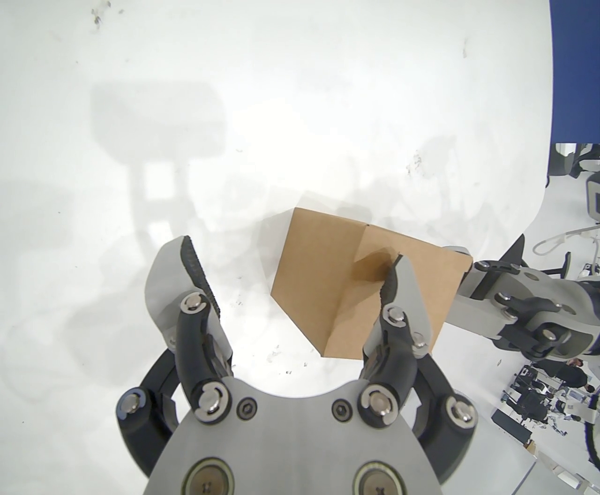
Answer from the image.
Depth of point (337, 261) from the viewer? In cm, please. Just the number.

13

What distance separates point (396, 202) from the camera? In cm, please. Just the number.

24

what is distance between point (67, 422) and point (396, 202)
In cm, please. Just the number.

34

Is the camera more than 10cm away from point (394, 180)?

yes

